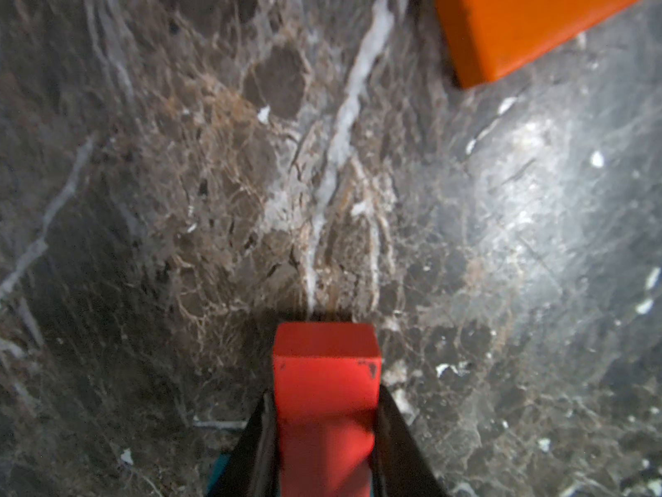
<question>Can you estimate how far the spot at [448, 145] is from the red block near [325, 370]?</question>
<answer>66 mm</answer>
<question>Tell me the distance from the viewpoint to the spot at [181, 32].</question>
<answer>69 mm</answer>
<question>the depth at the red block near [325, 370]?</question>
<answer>76 mm</answer>
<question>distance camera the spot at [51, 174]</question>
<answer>82 mm</answer>
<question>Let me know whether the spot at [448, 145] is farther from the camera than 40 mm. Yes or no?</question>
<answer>yes</answer>
